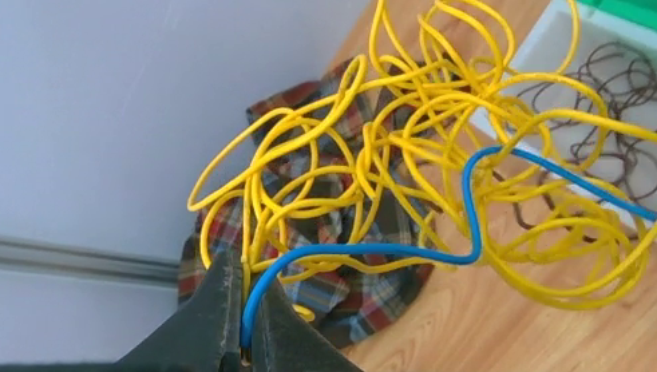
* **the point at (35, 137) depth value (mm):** 599
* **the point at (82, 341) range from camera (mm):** 625
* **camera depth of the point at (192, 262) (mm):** 753
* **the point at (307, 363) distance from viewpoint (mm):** 81
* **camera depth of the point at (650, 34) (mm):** 439
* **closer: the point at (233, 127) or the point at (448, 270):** point at (448, 270)
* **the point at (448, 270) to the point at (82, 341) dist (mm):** 410
